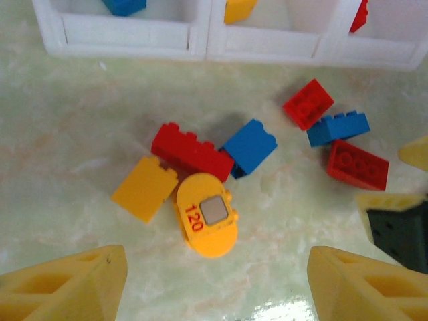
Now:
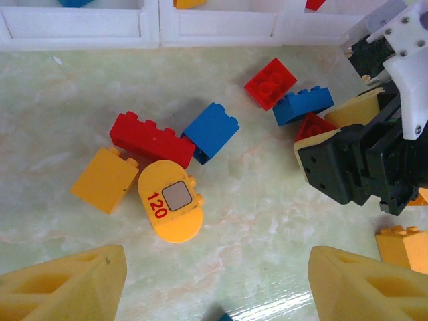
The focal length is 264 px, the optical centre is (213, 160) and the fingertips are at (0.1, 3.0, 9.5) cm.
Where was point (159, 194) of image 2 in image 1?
[197, 207]
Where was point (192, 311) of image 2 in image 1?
out of view
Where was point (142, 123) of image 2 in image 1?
[183, 134]
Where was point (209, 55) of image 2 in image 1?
[248, 70]
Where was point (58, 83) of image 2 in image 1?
[102, 88]
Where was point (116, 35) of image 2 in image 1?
[164, 46]
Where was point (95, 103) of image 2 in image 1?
[135, 111]
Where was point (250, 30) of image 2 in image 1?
[291, 49]
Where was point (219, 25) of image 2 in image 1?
[262, 42]
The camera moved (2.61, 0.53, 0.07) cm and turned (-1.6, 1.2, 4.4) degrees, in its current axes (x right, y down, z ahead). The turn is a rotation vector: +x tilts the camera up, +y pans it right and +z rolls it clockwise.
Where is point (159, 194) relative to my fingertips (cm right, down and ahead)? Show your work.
In image 1: (197, 207)
Lens distortion: small
With the camera's turn undone = (197, 207) rotated by (1.6, -1.2, -4.4) degrees = (195, 201)
Parallax in x = 195 - 159 = 36 px
Pixels from centre = 195 - 213 = -18 px
Depth = (focal length × move right - pixels from centre × move ahead) / parallax = (264 × 2.61 - (-18) × 0.07) / 36 = (689.04 - (-1.26)) / 36 = 690.3 / 36 = 19.2 cm
Right of the camera = (x - centre x) × depth / focal length = (159 - 213) × 19.2 / 264 = -3.9 cm
Down from the camera = (y - centre y) × depth / focal length = (194 - 160) × 19.2 / 264 = 2.5 cm
From the fingertips = (right, down, depth) - fingertips = (-3.9, 2.5, 19.2) - (0.1, 3.0, 9.5) = (-4.0, -0.5, 9.7) cm
Would closing now pinch that exact spot? no
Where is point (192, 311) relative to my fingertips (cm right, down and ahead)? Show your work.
In image 1: out of view, so can't triangulate
Estimated depth ≈ 21.5 cm
Right of the camera ≈ -1.7 cm
Down from the camera ≈ 12.5 cm
From the fingertips = (right, down, depth) - fingertips = (-1.7, 12.5, 21.5) - (0.1, 3.0, 9.5) = (-1.8, 9.5, 12.0) cm
Would closing now pinch that exact spot? no
